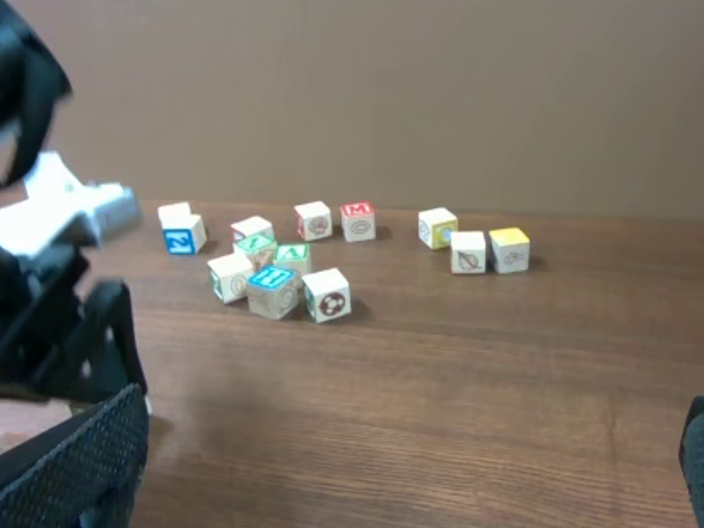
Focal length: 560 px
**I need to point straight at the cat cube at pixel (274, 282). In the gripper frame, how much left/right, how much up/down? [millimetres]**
115 mm to the left / 161 mm down

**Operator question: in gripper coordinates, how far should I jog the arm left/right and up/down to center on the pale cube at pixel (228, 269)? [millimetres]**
160 mm to the left / 161 mm down

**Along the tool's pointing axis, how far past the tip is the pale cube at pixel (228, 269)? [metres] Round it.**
Around 0.34 m

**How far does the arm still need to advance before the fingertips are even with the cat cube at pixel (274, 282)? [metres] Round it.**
Around 0.31 m

